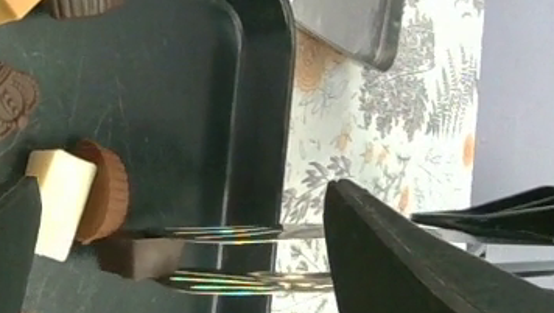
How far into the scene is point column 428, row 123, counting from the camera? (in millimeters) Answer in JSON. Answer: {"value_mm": 610}
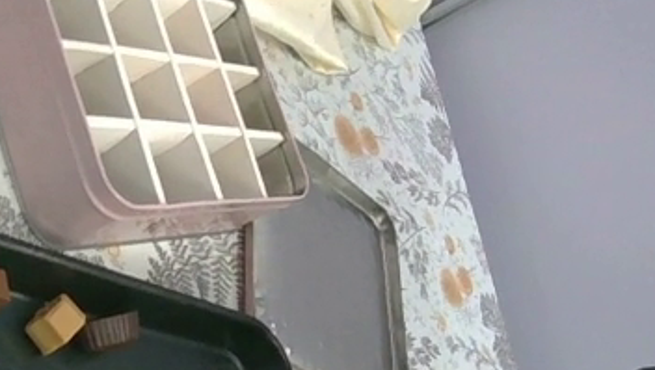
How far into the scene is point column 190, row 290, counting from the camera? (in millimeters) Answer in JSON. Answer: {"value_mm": 463}
